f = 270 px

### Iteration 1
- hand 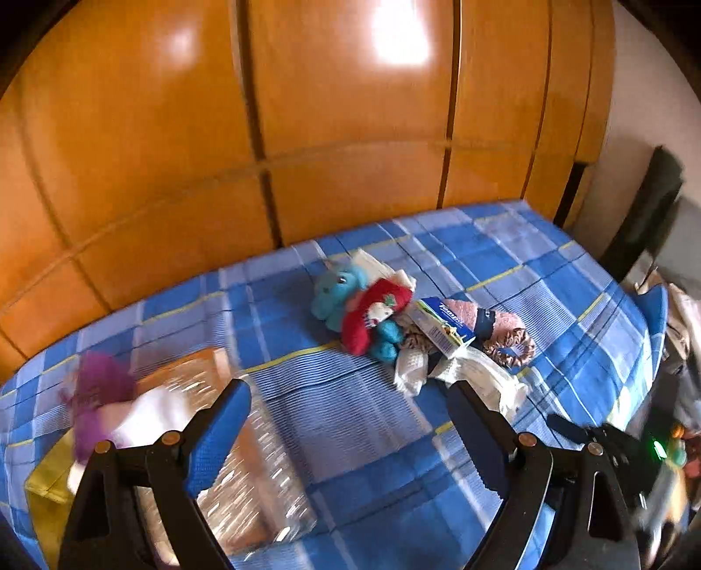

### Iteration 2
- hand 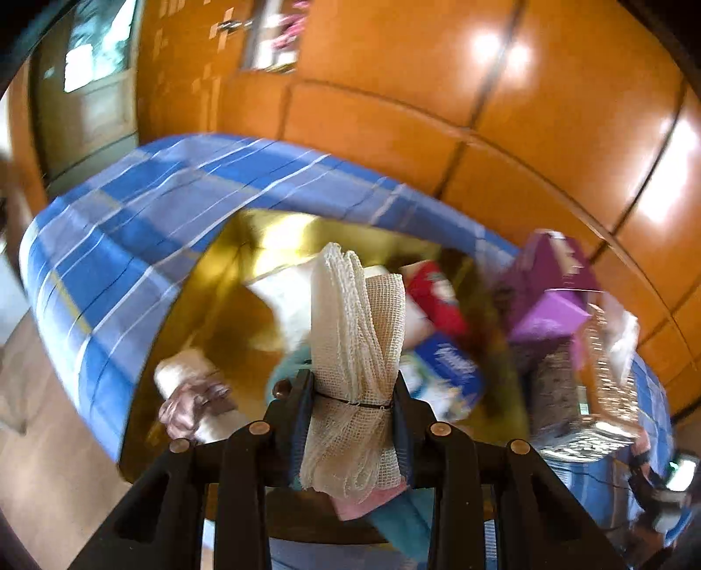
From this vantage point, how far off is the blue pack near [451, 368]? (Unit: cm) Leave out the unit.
21.4
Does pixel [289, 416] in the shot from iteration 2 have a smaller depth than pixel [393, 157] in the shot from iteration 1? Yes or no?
Yes
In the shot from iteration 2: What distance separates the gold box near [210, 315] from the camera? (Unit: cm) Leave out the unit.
22.8
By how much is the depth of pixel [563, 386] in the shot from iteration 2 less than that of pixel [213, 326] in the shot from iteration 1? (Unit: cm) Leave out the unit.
16.5
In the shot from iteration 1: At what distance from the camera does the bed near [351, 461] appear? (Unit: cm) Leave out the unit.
23.8
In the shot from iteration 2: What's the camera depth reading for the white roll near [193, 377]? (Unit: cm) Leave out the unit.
13.8
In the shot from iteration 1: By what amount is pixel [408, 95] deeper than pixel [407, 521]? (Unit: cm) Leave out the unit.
17.6
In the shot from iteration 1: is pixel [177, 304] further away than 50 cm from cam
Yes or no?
No
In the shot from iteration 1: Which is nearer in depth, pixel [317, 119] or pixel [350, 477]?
pixel [350, 477]
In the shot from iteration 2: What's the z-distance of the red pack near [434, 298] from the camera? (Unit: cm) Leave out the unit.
25.8
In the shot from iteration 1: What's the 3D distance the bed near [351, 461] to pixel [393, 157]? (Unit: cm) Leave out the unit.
49.8
